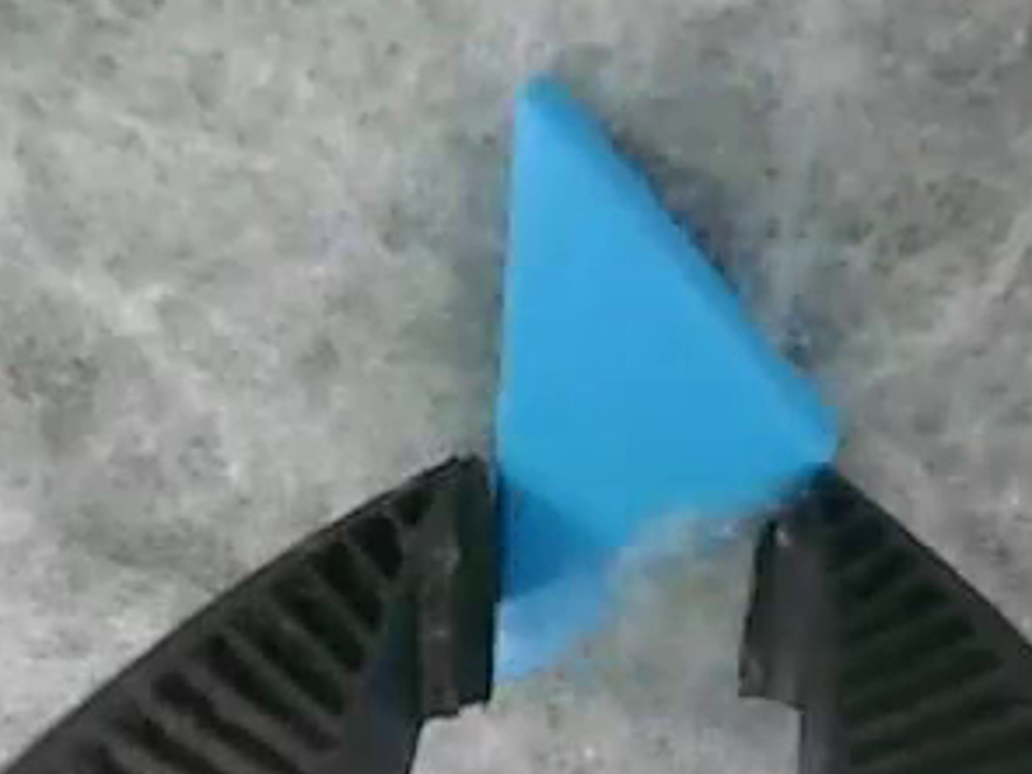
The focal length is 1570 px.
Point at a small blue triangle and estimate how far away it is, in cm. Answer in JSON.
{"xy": [624, 355], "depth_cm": 11.1}
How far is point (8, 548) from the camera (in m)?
0.126
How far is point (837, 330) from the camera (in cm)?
12.1
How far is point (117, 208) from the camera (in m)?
0.118
